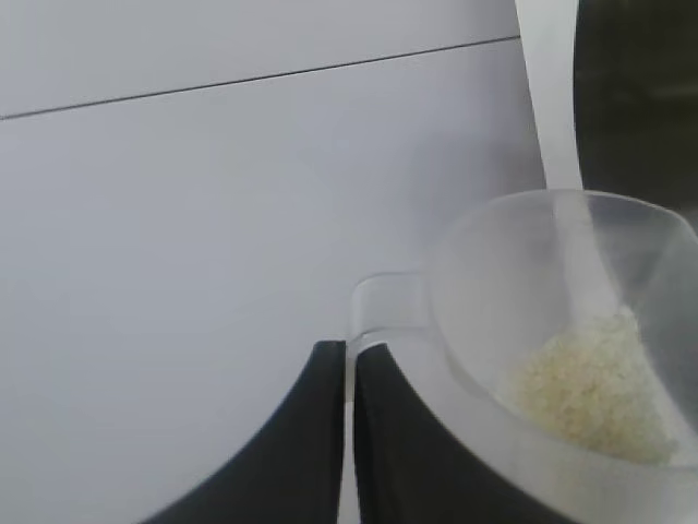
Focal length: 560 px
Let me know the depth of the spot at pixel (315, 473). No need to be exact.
~7 cm.
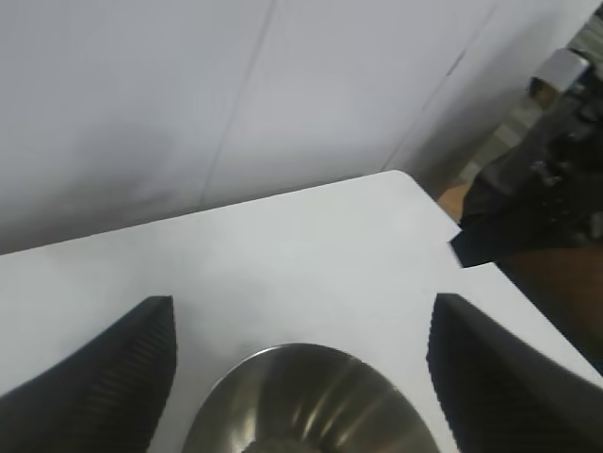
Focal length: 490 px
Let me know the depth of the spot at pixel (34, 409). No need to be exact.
~7 cm.
